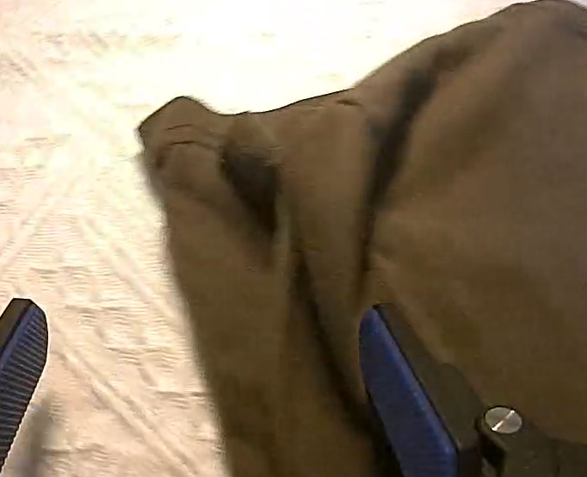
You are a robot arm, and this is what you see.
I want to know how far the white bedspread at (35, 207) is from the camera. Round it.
15 cm.
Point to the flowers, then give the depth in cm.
Flowers not found.
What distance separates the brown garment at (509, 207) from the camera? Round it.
17 cm.
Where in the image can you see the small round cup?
Not visible.
